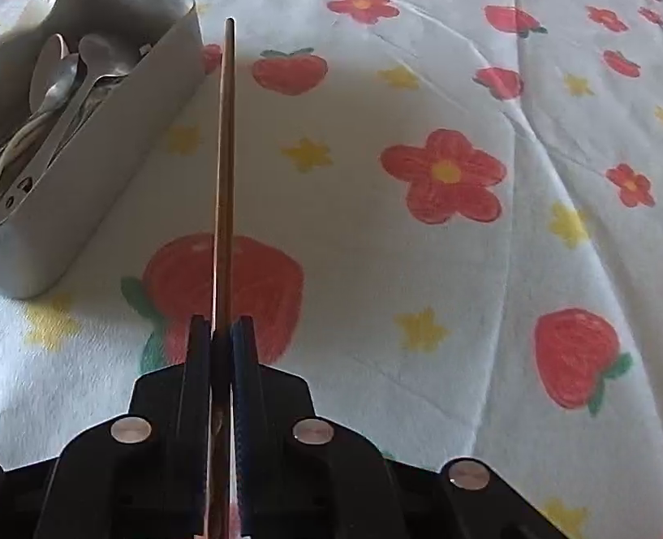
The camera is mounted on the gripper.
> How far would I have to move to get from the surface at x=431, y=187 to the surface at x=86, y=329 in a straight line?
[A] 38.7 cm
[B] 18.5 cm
[B]
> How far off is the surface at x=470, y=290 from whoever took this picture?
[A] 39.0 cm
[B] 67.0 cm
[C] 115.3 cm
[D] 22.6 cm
[D]
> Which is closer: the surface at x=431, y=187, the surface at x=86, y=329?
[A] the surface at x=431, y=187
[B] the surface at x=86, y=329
[B]
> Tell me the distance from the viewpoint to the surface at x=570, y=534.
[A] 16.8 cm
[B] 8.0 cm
[A]
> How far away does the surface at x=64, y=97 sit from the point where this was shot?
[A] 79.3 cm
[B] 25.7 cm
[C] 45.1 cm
[B]
